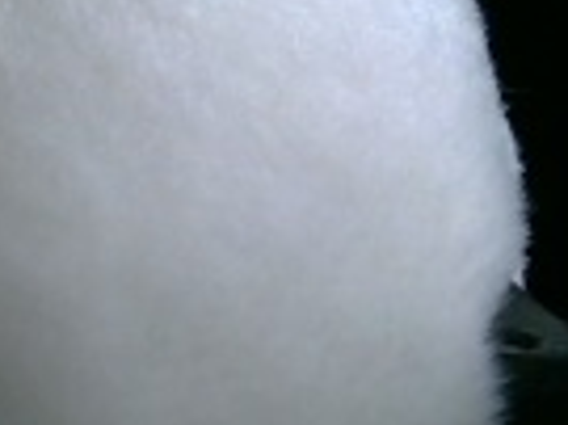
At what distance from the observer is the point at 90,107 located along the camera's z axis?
74 mm

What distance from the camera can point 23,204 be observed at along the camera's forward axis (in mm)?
72

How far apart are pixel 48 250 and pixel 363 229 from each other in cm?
2.6

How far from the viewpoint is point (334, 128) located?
7.9 centimetres

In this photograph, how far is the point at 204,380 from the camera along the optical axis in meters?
0.074

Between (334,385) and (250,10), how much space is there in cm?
3.1

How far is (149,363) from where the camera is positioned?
2.87 inches

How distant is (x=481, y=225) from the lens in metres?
0.084

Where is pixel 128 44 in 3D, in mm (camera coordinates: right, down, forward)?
(-13, -14, 75)

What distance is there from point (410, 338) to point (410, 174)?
1.4 centimetres

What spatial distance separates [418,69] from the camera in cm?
8.3

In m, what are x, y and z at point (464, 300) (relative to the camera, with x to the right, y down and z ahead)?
(0.014, 0.007, 0.082)

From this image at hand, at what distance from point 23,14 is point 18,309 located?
2.5 centimetres

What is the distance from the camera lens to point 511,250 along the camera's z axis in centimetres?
8.8

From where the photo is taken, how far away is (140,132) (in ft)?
0.243

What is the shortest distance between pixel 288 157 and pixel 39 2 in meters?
0.024

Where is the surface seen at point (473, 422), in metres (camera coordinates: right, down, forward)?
(0.015, 0.018, 0.082)
